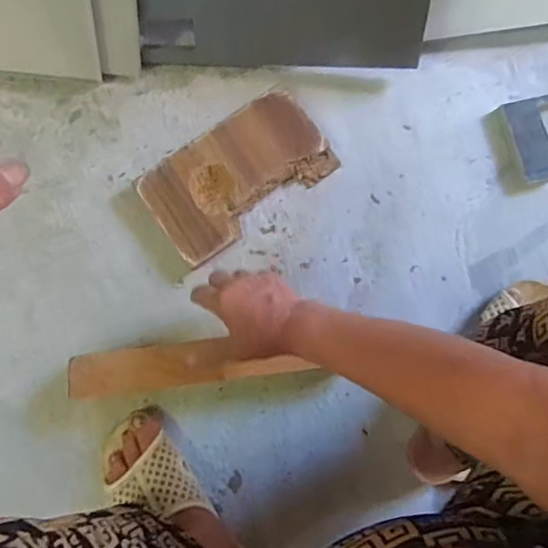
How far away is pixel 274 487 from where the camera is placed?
24.38 inches

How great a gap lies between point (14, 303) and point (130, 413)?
7.42 inches

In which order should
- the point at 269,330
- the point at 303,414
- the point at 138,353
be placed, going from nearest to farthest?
the point at 269,330, the point at 138,353, the point at 303,414

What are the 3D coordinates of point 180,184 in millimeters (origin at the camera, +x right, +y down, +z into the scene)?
(-111, -108, 616)

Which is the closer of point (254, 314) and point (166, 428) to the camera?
point (254, 314)

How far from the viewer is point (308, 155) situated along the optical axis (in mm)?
629

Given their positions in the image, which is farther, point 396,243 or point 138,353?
point 396,243

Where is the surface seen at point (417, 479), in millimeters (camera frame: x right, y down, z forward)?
(146, 207, 600)

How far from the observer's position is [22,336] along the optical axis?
624 mm

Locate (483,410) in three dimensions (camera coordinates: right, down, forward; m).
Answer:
(0.118, 0.074, 0.324)

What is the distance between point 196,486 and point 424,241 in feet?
1.21

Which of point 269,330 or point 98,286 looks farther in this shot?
point 98,286

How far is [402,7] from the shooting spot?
639 millimetres

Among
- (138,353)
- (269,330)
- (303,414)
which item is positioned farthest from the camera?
(303,414)

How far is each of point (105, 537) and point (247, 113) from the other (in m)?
0.45

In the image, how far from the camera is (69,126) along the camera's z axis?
0.63 meters

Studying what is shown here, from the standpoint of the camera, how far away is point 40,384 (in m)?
0.62

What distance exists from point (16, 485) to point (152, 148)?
39.8 centimetres

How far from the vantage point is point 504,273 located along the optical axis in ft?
2.10

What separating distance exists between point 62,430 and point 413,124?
0.54m

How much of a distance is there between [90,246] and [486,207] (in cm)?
47.5

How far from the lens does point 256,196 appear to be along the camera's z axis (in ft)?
2.07

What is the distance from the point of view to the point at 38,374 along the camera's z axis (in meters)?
0.62
